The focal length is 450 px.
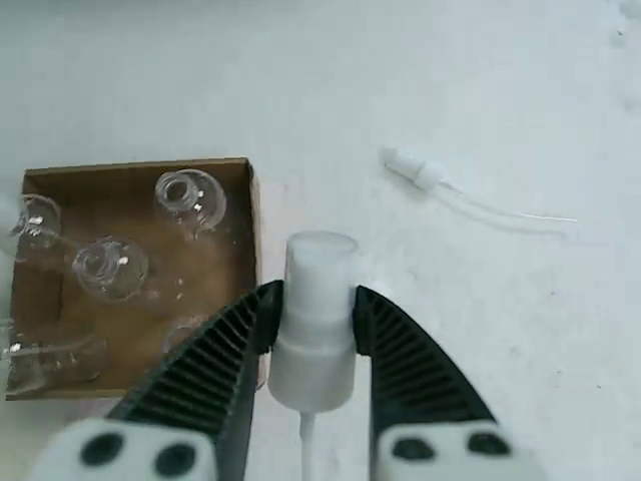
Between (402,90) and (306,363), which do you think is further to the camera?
(402,90)

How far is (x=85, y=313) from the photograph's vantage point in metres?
0.343

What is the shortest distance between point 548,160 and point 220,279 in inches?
11.07

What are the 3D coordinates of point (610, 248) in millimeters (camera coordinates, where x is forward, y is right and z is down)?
(355, 221, 6)

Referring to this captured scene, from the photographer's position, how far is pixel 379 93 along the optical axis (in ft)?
1.257

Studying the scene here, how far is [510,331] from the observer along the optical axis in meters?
0.340

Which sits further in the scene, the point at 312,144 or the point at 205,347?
the point at 312,144

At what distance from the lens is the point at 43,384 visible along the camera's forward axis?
29.1 centimetres

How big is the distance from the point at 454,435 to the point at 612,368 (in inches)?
12.76

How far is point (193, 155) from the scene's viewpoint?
14.55 inches

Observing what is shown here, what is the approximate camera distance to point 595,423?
324 mm

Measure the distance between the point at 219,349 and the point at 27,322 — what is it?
276 mm

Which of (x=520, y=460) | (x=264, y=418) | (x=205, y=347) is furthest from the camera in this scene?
(x=264, y=418)

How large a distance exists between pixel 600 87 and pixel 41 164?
47.3 cm

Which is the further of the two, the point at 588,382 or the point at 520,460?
the point at 588,382

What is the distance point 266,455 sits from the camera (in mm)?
317

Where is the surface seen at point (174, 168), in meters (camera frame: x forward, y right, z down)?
(0.329, -0.112, -0.052)

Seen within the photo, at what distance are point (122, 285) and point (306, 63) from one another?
23.8 centimetres

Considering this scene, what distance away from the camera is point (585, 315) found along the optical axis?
342 millimetres

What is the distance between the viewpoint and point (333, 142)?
372 mm

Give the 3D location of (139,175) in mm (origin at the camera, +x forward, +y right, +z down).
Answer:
(335, -140, -48)

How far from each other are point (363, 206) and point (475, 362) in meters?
0.144

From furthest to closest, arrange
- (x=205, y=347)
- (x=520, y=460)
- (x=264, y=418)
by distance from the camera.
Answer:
(x=264, y=418) > (x=205, y=347) > (x=520, y=460)
